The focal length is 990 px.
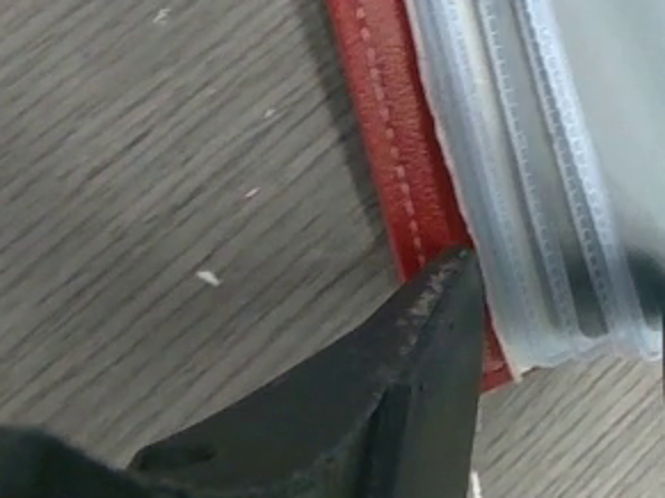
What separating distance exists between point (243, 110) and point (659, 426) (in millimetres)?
92

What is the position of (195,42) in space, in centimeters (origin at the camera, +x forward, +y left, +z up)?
(14.0, 1.8, 2.8)

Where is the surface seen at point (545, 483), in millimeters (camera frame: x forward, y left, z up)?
(170, -37, -40)

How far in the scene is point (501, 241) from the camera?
0.142m

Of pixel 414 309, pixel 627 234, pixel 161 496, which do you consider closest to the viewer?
pixel 161 496

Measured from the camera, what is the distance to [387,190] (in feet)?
0.477

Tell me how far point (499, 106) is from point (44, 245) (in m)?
0.063

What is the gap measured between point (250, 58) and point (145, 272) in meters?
0.033

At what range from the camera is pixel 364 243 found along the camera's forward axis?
152 millimetres

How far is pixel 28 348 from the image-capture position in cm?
14.7

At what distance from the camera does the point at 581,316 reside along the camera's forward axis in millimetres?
146

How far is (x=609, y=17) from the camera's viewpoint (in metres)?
0.132

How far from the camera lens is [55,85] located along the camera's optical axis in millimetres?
139

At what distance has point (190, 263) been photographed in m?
0.148

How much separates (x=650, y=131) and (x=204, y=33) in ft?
0.209

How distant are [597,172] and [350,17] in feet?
0.134

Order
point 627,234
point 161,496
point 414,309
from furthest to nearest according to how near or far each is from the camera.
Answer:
point 627,234 → point 414,309 → point 161,496

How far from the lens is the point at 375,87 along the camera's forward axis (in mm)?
140

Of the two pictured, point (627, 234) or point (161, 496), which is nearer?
point (161, 496)

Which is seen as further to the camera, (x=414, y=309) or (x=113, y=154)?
(x=113, y=154)

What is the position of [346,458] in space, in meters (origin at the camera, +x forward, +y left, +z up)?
(0.078, -0.001, -0.016)

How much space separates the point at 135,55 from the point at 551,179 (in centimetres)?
5.8
